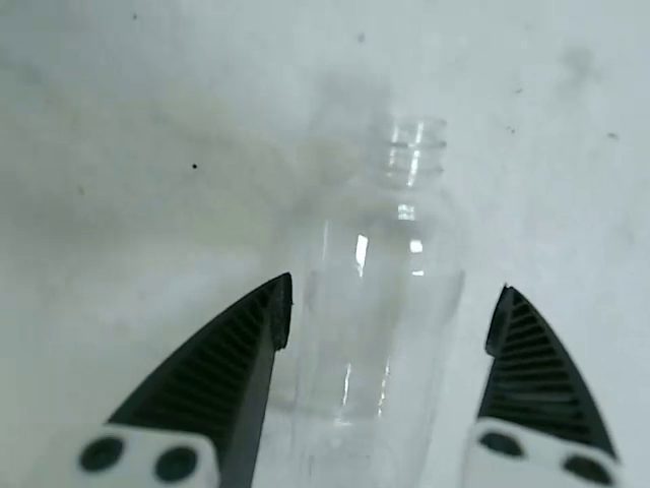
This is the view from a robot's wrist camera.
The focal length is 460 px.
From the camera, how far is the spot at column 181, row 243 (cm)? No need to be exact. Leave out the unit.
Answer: 14
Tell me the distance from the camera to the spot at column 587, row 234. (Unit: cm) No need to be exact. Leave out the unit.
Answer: 15
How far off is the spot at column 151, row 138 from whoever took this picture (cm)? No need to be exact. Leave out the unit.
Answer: 13
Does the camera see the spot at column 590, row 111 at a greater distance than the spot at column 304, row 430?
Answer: No.
